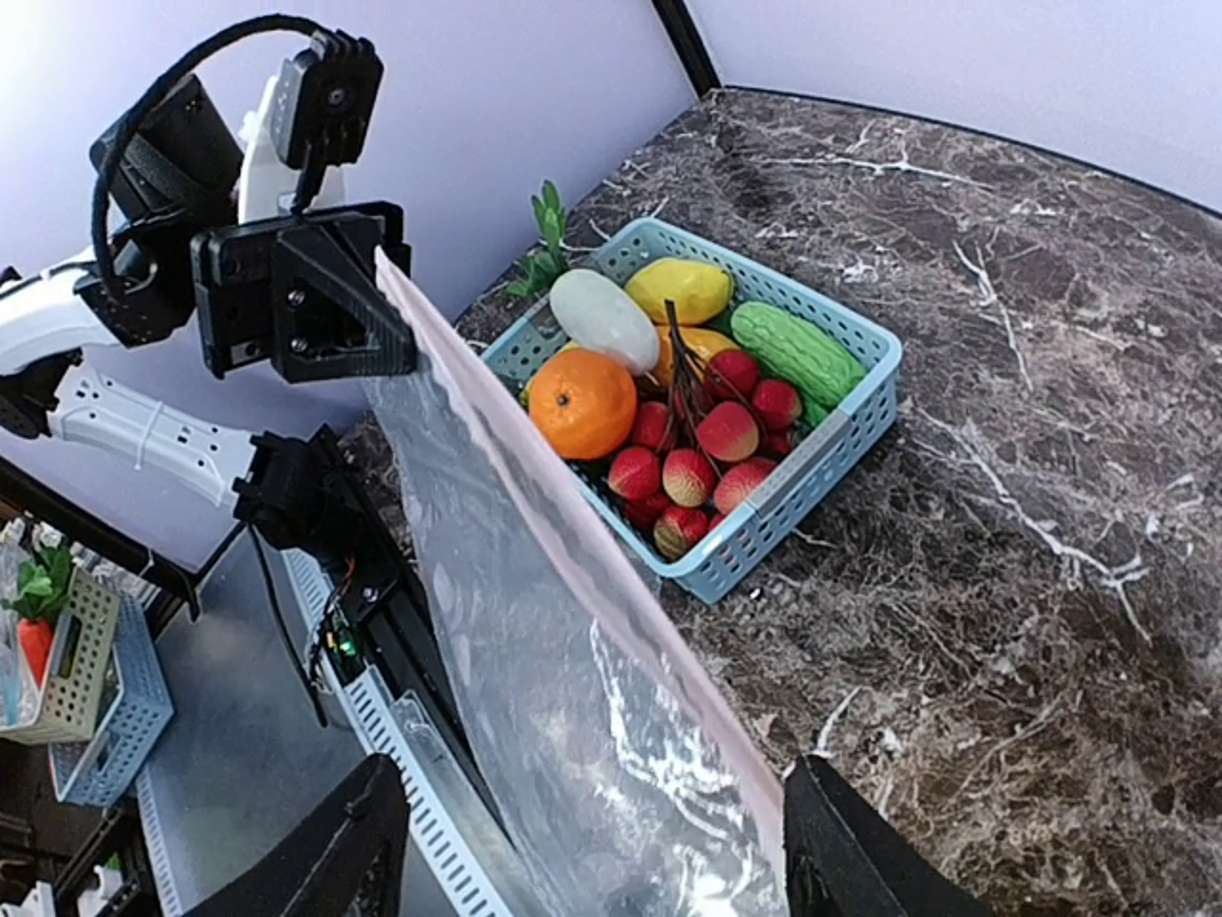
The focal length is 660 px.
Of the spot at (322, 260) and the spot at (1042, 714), the spot at (1042, 714) is lower.
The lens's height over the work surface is 40.4 cm.
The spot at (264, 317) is 31.2 cm above the work surface.
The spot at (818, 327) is 6.4 cm above the work surface.
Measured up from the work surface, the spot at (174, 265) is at 34.0 cm.
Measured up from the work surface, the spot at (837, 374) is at 5.7 cm.
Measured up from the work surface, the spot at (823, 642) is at 0.0 cm.
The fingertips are 30.8 cm off the work surface.
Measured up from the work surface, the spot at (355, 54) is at 37.3 cm.
